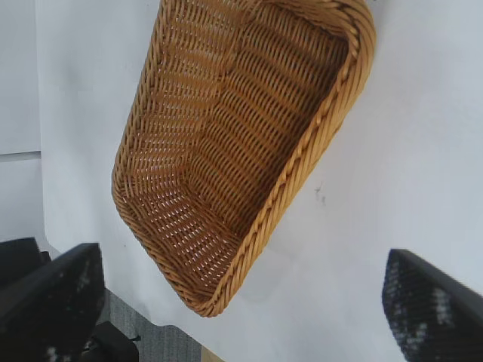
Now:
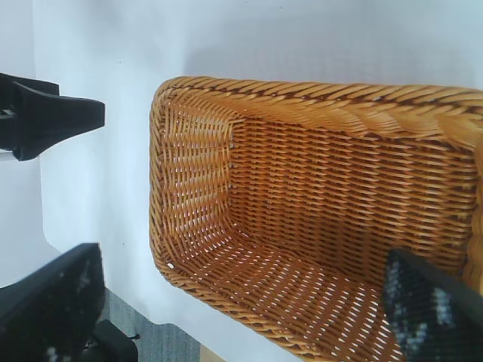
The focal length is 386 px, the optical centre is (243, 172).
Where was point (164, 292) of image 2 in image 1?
[164, 294]
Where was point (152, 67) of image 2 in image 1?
hidden
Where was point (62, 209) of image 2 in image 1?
[62, 210]
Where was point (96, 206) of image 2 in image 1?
[97, 207]
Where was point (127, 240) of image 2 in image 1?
[127, 241]
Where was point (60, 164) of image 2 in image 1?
[61, 165]
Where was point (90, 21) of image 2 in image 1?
[91, 22]
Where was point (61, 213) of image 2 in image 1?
[62, 214]
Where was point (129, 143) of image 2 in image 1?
hidden
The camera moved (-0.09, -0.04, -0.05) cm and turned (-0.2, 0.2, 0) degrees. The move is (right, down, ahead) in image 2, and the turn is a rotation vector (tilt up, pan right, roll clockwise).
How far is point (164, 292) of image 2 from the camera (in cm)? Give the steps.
Same point in image 1: (164, 294)
Lens distortion: small
Without the rotation = (164, 294) rotated by (0.2, -0.2, 0) degrees = (163, 293)
Parallax in x = 163 - 164 = -1 px, too small to triangulate
Estimated depth: about 49.5 cm
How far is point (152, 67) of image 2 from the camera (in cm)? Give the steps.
Same point in image 1: hidden, so can't triangulate
Estimated depth: about 46.5 cm
